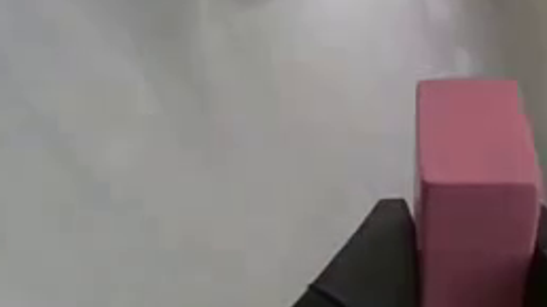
sensor-to-point <545, 64> distance: 19 centimeters.
sensor-to-point <410, 138> distance: 20 centimeters.
sensor-to-point <58, 225> distance: 19 centimeters.
sensor-to-point <410, 92> distance: 19 centimeters.
sensor-to-point <263, 214> distance: 21 centimeters.
sensor-to-point <365, 66> distance: 18 centimeters.
